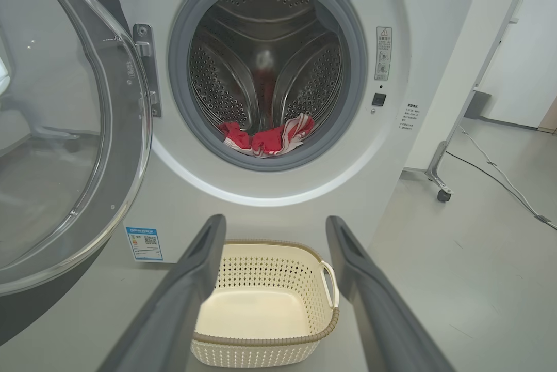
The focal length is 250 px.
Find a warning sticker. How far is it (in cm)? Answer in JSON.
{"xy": [384, 31], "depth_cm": 36.0}
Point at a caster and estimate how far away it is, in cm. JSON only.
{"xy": [443, 197], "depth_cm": 105.3}
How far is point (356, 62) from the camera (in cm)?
38.3
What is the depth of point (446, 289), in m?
0.661
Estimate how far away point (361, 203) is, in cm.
51.9
